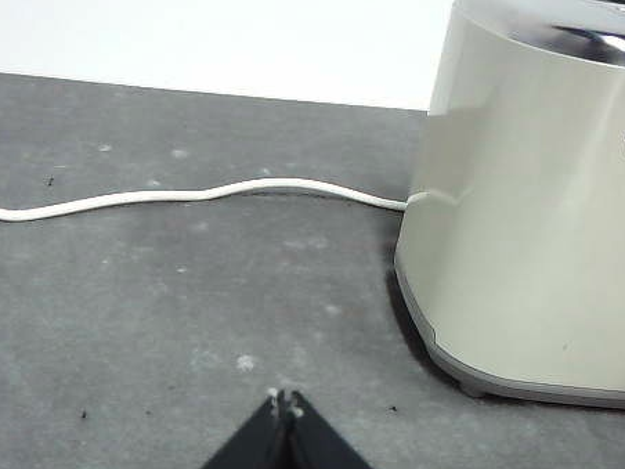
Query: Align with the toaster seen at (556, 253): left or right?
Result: Right, no doubt.
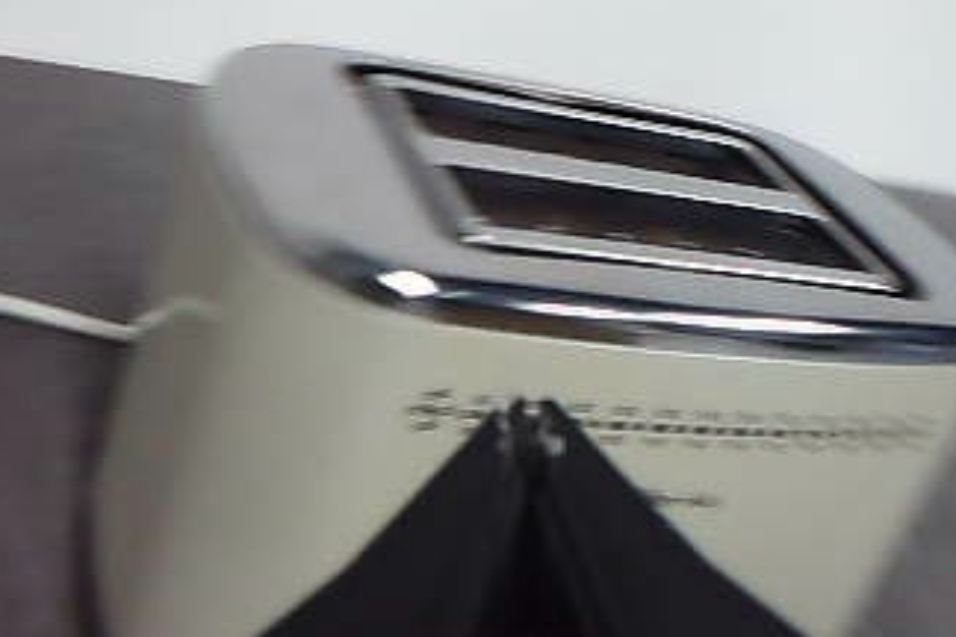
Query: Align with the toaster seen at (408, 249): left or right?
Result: Left, no doubt.
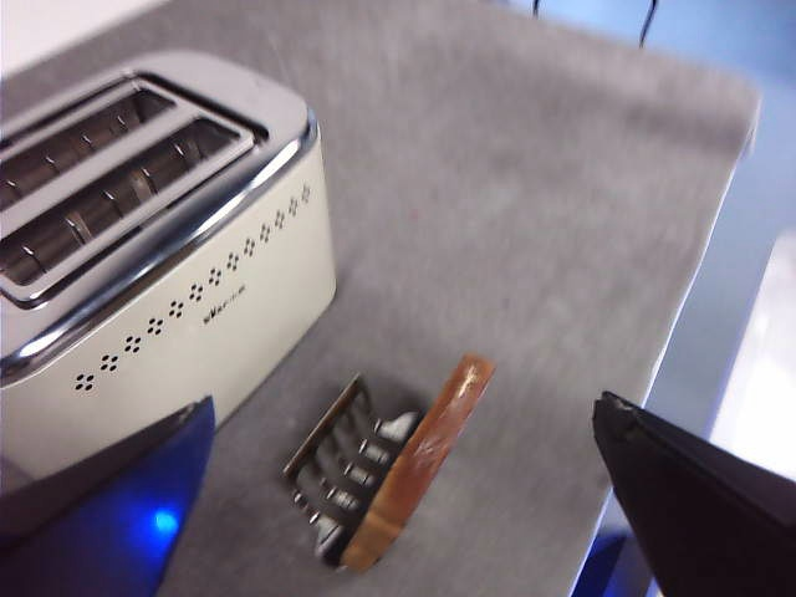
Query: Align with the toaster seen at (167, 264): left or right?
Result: Left, no doubt.
